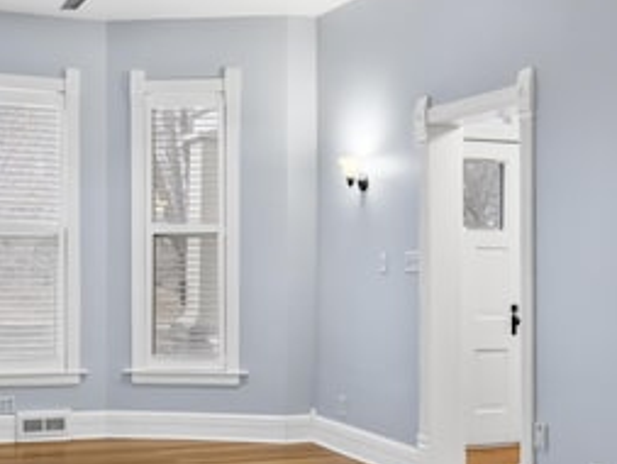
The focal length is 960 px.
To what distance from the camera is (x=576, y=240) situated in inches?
189

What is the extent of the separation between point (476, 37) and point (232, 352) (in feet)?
9.37

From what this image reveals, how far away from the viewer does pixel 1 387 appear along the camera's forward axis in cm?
668

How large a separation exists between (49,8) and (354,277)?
2.86 meters

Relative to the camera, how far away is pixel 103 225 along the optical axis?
7.01 metres

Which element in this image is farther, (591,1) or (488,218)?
(488,218)

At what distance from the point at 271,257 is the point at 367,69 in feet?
4.94

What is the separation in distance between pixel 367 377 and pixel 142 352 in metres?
1.69

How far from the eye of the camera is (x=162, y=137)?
23.3ft

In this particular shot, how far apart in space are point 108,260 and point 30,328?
762 millimetres

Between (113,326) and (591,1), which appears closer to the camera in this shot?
(591,1)

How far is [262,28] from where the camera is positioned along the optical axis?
7089 mm

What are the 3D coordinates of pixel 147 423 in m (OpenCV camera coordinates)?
(-1.20, 1.42, 6.98)

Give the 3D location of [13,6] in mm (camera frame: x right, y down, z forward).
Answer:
(-2087, -1596, 6631)

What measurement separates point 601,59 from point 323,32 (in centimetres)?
277

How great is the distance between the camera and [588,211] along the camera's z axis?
4735 mm

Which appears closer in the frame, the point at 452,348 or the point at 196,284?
the point at 452,348

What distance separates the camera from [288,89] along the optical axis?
279 inches

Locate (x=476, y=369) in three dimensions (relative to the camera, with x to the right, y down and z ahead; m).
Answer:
(1.22, 1.03, 7.29)

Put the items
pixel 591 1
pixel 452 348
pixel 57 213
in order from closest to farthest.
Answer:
pixel 591 1 → pixel 452 348 → pixel 57 213

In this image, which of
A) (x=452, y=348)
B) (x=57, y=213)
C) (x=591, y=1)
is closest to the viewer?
(x=591, y=1)

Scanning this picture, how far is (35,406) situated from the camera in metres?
6.79

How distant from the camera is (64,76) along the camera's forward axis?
6.96m
